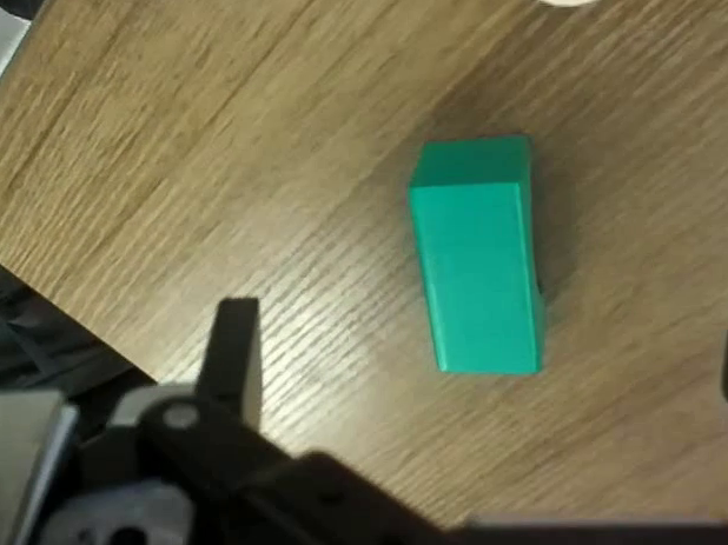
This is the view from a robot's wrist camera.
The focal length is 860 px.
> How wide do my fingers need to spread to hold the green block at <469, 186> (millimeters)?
Roughly 29 millimeters.
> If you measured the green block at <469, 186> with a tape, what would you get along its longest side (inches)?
Roughly 2.5 inches.
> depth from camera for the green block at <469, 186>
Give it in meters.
Roughly 0.213 meters.
